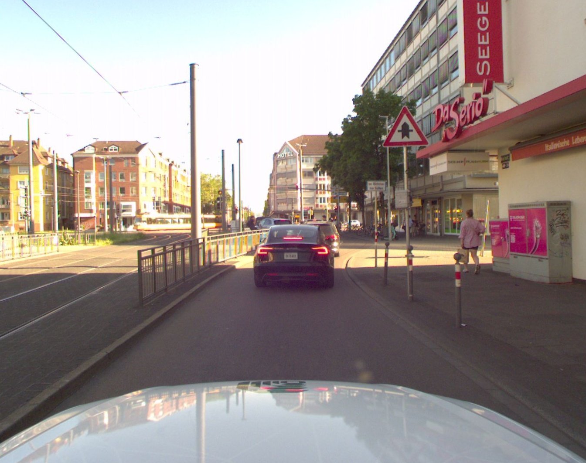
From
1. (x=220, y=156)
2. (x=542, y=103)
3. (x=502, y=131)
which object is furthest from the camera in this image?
(x=220, y=156)

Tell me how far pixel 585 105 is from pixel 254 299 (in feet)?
22.2

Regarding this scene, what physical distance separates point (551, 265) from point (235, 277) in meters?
7.33

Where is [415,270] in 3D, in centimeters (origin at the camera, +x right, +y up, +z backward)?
(336, -106, -1208)

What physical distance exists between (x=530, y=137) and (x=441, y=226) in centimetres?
2401

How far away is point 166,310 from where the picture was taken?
6740 millimetres

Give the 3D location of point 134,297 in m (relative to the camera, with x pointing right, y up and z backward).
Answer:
(-3.06, -1.24, -7.95)

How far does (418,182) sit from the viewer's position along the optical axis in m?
38.6

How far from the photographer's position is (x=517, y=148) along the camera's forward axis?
10.4m

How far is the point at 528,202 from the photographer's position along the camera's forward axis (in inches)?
387

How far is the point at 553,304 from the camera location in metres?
7.27

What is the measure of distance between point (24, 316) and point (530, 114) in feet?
31.0

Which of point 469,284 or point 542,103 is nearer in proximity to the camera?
point 542,103

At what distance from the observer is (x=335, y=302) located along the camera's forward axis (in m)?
7.88

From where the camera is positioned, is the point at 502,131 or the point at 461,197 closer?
the point at 502,131

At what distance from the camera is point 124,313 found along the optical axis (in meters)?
6.45

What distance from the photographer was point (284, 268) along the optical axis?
29.9 ft

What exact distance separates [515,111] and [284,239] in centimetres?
511

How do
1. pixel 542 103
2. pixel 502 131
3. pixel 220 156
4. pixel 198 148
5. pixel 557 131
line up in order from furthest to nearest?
pixel 220 156 > pixel 198 148 > pixel 502 131 > pixel 557 131 > pixel 542 103

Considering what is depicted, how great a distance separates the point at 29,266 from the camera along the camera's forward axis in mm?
14129

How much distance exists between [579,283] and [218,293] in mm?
7505

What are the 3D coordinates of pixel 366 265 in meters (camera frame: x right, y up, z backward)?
(2.29, -1.07, -13.84)
